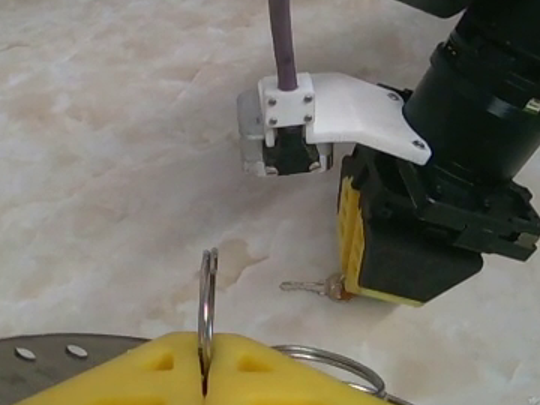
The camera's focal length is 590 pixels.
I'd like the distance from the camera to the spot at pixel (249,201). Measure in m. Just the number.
0.388
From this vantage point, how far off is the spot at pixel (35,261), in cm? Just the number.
34.9
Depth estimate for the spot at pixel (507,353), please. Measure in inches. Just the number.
12.7
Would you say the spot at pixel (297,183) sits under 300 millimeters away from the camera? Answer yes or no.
No.
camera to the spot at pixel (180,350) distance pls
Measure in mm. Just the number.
85
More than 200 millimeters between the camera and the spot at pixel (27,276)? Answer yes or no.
Yes.
